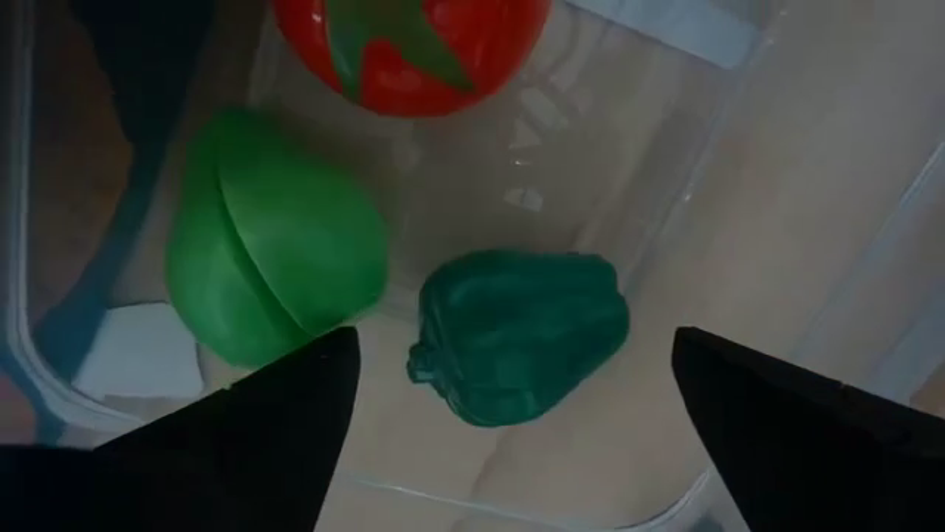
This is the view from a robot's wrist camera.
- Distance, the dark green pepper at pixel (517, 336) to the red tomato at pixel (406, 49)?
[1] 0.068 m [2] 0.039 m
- 1
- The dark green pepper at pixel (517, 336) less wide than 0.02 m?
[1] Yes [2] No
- 2
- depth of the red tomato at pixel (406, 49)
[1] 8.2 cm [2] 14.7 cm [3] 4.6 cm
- 1
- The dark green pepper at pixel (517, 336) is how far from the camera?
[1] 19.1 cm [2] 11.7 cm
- 2
